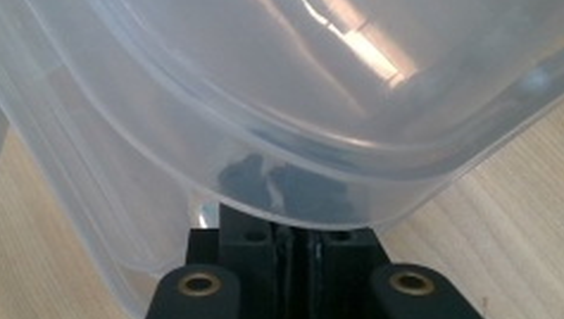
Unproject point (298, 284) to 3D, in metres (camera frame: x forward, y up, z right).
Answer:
(0.089, -0.021, 0.003)

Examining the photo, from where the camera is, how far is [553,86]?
0.29 meters

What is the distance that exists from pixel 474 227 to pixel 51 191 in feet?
0.72

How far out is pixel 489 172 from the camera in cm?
27.9

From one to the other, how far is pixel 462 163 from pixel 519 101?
0.155 feet

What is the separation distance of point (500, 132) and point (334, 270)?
232mm

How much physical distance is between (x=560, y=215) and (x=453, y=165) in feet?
0.19

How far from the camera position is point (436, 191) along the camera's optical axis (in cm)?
27.3

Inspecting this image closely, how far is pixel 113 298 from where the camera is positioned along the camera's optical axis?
25.3cm

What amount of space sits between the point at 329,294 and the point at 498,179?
0.734ft

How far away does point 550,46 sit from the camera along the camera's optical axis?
0.30 meters

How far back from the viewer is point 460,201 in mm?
274

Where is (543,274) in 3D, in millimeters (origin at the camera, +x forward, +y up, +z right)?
(264, -56, 127)

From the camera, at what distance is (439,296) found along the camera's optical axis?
0.228ft

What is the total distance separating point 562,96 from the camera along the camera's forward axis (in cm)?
29.2

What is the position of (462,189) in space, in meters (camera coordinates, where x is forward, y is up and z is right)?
(0.275, -0.015, 0.092)

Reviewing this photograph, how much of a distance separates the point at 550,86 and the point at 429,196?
3.65 inches

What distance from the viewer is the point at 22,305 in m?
0.25
